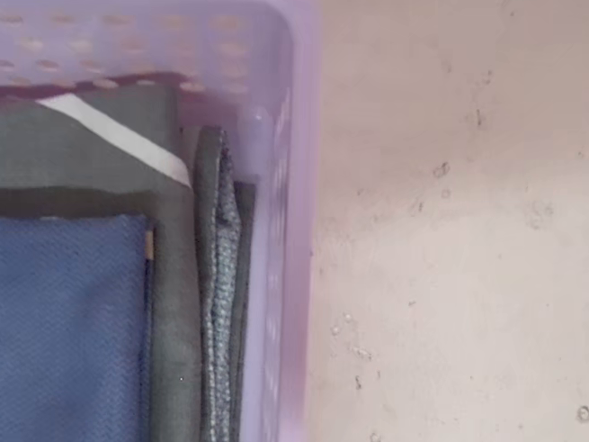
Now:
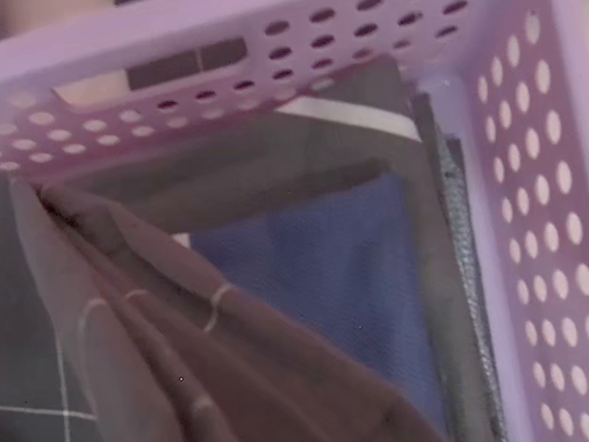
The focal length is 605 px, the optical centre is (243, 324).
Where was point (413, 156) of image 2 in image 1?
moved
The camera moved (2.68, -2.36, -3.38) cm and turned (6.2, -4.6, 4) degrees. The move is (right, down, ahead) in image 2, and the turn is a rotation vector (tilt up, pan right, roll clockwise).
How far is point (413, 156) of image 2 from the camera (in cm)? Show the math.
Same point in image 1: it moved, so can't triangulate
Depth by eye ≈ 22.9 cm
